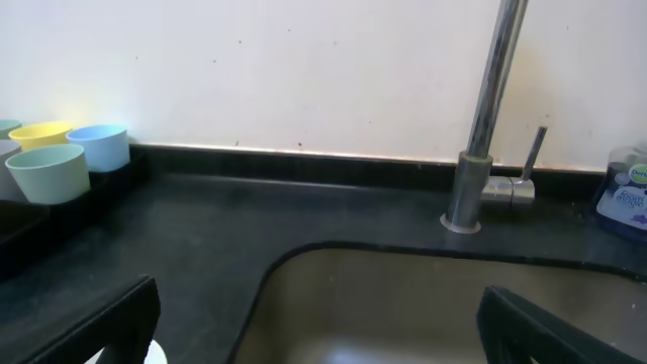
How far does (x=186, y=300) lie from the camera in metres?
0.30

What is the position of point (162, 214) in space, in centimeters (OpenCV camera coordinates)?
(-20.8, 3.9, 43.0)

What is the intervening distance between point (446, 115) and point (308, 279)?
308mm

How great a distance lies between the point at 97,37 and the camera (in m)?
0.49

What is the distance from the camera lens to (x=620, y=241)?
38.8cm

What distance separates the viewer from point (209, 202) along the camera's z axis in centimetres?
45.8

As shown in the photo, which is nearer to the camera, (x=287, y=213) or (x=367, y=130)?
(x=287, y=213)

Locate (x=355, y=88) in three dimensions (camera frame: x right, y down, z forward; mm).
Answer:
(48, -139, 475)

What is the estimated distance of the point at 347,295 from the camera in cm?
32.4

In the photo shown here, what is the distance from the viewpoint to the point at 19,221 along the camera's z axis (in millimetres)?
371

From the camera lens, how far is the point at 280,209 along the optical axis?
442mm

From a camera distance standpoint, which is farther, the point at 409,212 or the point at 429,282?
the point at 409,212

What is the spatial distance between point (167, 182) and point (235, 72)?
20.0cm

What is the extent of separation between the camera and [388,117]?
48.6 centimetres

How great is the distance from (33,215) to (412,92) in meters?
0.49

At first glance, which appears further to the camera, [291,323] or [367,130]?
[367,130]

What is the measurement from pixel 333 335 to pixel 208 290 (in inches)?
4.81

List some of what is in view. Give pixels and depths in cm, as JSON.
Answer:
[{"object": "counter", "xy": [203, 216], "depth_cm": 42.5}, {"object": "blue bottle", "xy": [619, 216], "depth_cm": 41.1}, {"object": "label", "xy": [634, 192], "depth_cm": 39.5}, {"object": "tap", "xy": [485, 121], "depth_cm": 36.1}]
